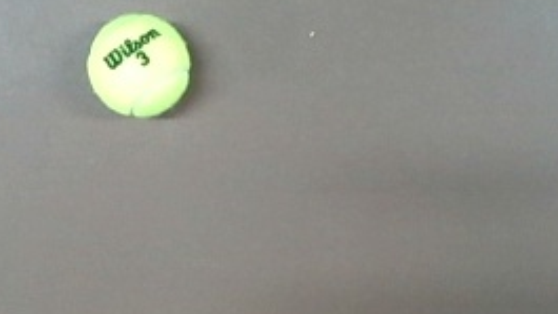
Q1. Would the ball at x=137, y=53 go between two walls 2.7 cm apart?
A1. No.

